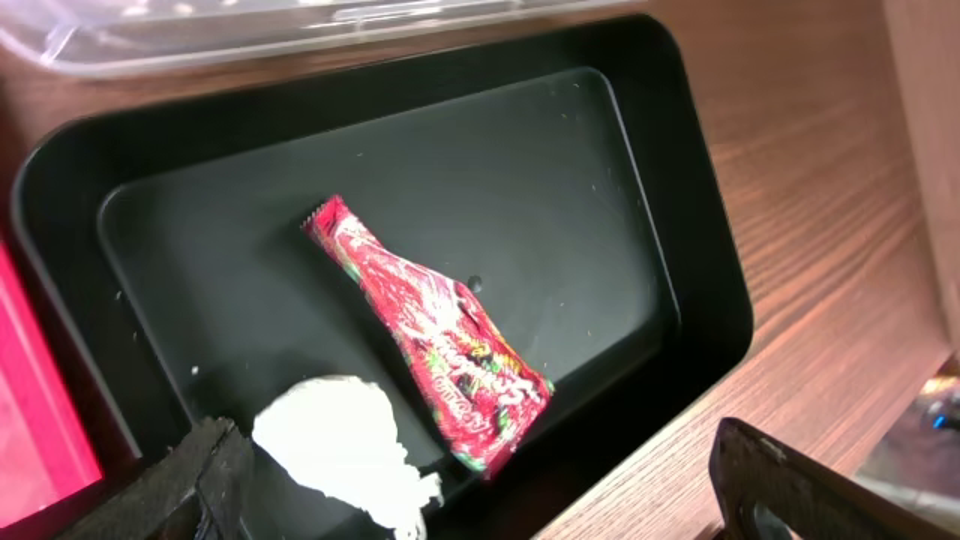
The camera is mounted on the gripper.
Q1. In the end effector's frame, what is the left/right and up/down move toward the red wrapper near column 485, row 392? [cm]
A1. Right: 0.2 cm and down: 6.2 cm.

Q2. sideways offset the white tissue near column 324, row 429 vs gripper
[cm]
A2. Left: 5.3 cm.

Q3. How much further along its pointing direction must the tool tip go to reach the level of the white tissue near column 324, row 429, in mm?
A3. 56 mm.

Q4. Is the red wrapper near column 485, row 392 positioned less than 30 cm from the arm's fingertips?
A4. Yes.

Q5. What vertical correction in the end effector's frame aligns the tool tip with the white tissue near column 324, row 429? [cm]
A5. Down: 5.1 cm.

